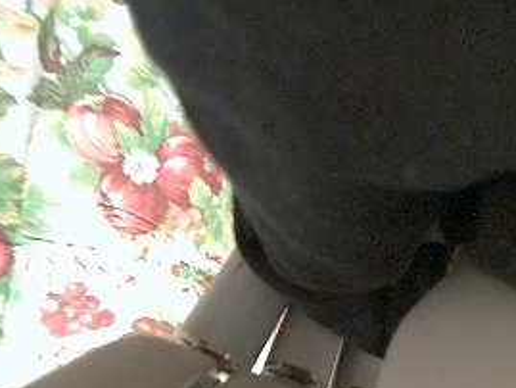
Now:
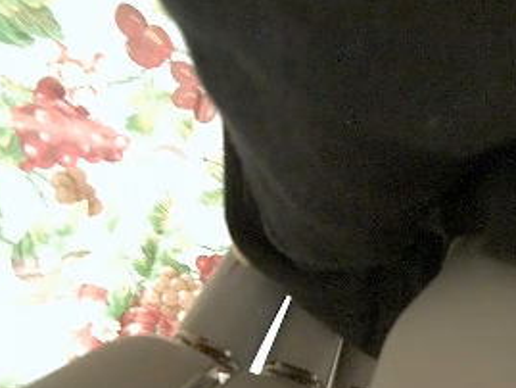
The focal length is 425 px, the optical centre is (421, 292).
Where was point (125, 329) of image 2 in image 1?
out of view
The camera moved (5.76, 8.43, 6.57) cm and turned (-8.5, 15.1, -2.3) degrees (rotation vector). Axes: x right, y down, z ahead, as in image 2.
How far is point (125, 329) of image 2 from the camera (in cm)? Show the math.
Same point in image 1: out of view, so can't triangulate
Estimated depth ~ 50.9 cm
